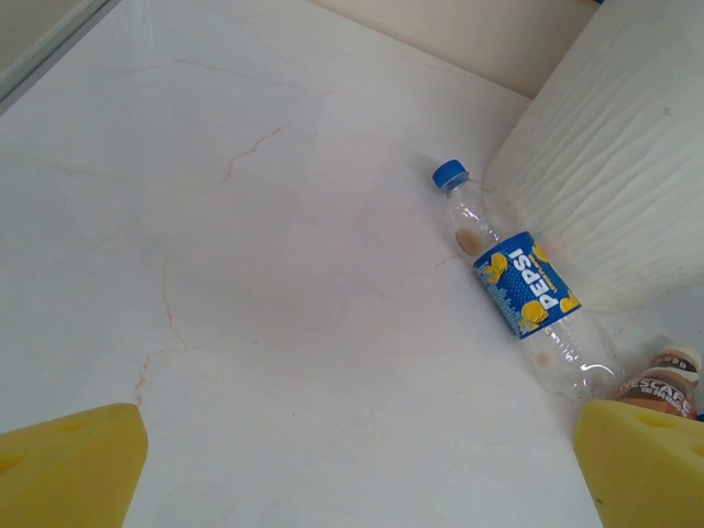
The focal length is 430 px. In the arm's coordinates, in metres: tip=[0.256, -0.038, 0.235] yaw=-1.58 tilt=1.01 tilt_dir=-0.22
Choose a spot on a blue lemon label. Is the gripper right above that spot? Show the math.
Blue lemon label: at (531, 296)
Spot straight below the gripper: (254, 485)
Error right in the picture ≈ 0.199 m
Error up in the picture ≈ 0.134 m
Picture right, in the arm's axes = (cos(yaw), sin(yaw)) = (cos(-1.58), sin(-1.58)) = (-0.009, -1.000)
Picture up, in the arm's axes = (-sin(yaw), cos(yaw)) = (1.000, -0.009)
Move = error right · picture right + error up · picture up = 0.199 · (-0.009, -1.000) + 0.134 · (1.000, -0.009) = (0.132, -0.200) m
Goal = tip + move = (0.256, -0.038) + (0.132, -0.200) = (0.388, -0.238) m
Distance to move = √(0.132² + (-0.200)²) = 0.240 m
Lined up (within 0.02 m)? 0.240 ≥ 0.02, so no
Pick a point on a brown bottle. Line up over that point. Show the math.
Brown bottle: at (663, 387)
Spot straight below the gripper: (254, 485)
Error right in the picture ≈ 0.308 m
Error up in the picture ≈ 0.069 m
Picture right, in the arm's axes = (cos(yaw), sin(yaw)) = (cos(-1.58), sin(-1.58)) = (-0.009, -1.000)
Picture up, in the arm's axes = (-sin(yaw), cos(yaw)) = (1.000, -0.009)
Move = error right · picture right + error up · picture up = 0.308 · (-0.009, -1.000) + 0.069 · (1.000, -0.009) = (0.066, -0.309) m
Goal = tip + move = (0.256, -0.038) + (0.066, -0.309) = (0.322, -0.347) m
Distance to move = √(0.066² + (-0.309)²) = 0.316 m
Lined up to begin with (within 0.02 m)? 0.316 ≥ 0.02, so no
